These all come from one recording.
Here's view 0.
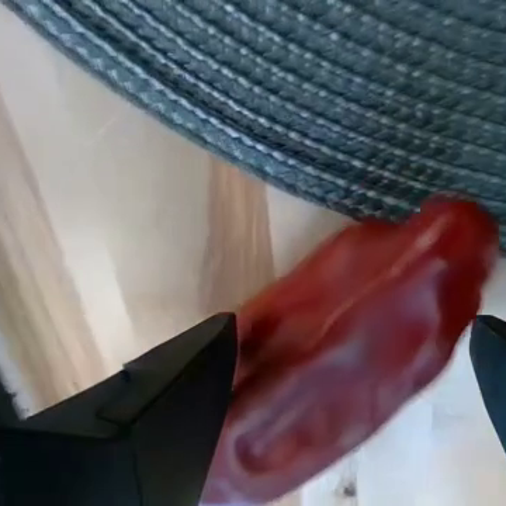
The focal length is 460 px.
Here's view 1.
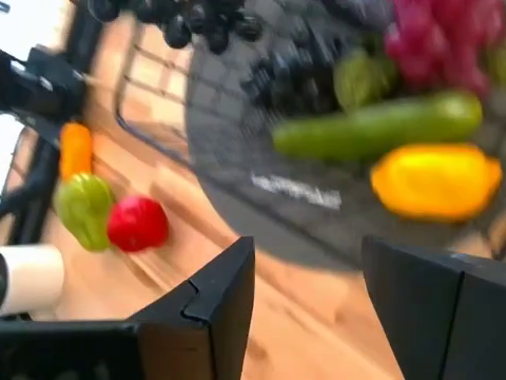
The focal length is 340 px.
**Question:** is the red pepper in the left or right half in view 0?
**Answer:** right

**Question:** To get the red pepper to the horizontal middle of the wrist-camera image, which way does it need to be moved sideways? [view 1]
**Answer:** right

